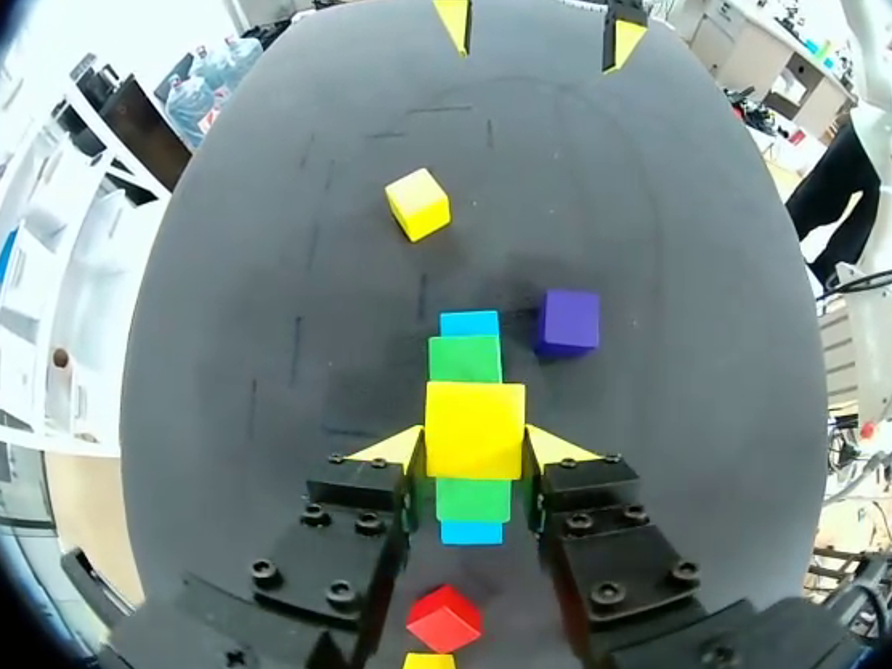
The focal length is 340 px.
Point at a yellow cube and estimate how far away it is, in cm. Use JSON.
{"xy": [419, 202], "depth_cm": 19.9}
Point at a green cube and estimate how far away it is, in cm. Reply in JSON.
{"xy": [462, 499], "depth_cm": 12.0}
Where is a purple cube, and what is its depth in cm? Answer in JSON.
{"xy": [570, 320], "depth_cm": 17.6}
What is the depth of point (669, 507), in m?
0.164
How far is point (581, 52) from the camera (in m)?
0.317
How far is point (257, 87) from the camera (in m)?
0.307
